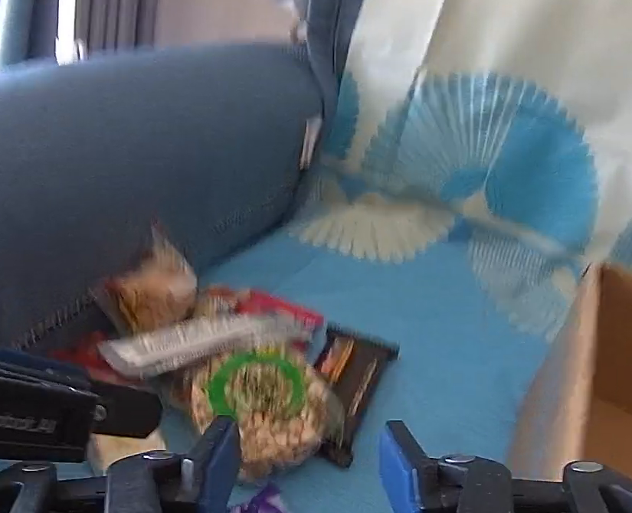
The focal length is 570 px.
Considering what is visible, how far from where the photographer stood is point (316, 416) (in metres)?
0.328

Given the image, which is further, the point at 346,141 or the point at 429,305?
the point at 346,141

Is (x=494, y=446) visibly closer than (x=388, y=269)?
Yes

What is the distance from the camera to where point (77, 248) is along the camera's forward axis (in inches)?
13.97

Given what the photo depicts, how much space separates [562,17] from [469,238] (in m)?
0.279

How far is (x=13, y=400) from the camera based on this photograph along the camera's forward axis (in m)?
0.127

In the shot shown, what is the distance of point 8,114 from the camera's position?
330mm

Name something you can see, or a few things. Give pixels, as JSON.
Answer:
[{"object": "green ring", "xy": [260, 401]}]

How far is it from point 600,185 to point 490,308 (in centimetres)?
19.7

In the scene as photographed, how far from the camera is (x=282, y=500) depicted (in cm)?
31.3

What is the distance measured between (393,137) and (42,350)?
1.453 feet

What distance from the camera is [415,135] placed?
0.626 meters

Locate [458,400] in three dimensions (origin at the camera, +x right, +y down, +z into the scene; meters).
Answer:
(0.109, 0.108, 0.417)

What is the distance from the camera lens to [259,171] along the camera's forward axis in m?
0.563

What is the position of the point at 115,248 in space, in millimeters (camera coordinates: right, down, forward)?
(-143, -7, 390)

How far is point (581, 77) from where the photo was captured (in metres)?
0.567

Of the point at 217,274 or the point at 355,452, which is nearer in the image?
the point at 355,452

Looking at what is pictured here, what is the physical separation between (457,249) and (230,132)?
0.276 metres
